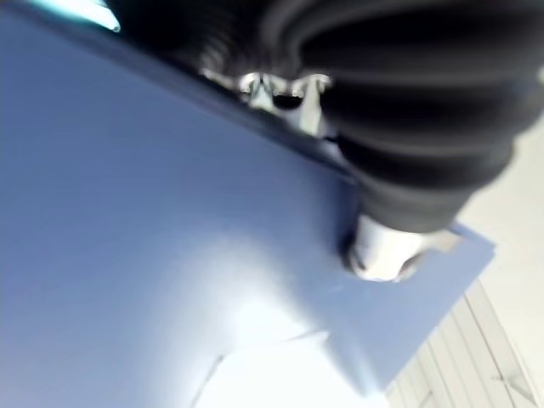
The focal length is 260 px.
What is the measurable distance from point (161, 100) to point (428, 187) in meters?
0.063

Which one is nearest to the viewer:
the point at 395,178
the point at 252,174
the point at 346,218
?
the point at 395,178

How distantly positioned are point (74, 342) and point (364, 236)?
9.1 centimetres

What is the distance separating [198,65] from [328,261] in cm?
8.6

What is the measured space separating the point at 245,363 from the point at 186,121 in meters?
0.098

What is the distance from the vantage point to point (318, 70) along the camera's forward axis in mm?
57

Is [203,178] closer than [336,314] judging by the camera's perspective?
Yes

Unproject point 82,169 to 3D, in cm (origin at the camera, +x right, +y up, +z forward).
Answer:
(-4.6, 0.9, 6.1)

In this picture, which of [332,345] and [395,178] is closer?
[395,178]

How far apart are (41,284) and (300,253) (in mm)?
76

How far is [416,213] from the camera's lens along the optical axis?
2.40 inches

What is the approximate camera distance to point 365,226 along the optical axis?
7.3 centimetres

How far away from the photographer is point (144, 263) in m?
0.075

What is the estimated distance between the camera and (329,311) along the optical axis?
0.370 feet

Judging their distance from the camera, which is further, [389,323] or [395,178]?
[389,323]

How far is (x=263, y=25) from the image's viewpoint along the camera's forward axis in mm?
60

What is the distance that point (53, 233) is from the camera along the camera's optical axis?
63 mm

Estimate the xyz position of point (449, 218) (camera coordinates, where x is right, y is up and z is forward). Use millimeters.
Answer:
(42, -2, 63)

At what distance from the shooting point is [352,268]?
105 mm

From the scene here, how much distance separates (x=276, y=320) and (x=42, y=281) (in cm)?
7.4

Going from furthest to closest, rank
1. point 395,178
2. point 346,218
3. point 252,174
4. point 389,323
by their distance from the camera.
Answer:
point 389,323, point 346,218, point 252,174, point 395,178

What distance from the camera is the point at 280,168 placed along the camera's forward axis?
80mm

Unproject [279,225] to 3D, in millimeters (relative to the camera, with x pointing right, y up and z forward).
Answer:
(0, -6, 88)
